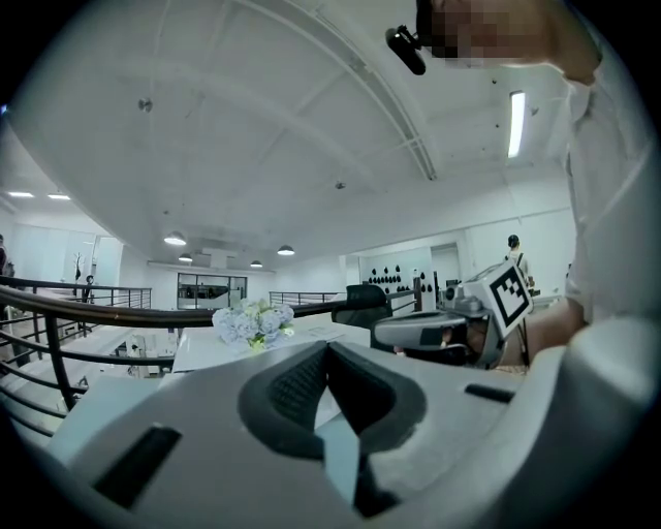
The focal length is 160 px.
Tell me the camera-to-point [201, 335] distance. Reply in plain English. Somewhere near 0.30 metres.
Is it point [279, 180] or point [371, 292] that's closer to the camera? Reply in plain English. Point [371, 292], I think.
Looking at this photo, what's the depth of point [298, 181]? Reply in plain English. Looks like 3.25 metres.
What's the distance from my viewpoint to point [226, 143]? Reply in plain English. 1.97 metres, roughly.
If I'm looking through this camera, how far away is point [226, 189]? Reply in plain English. About 3.07 metres from the camera.
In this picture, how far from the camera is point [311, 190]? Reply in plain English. I'd say 3.61 metres.
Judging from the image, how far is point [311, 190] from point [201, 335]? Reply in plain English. ~3.86 metres
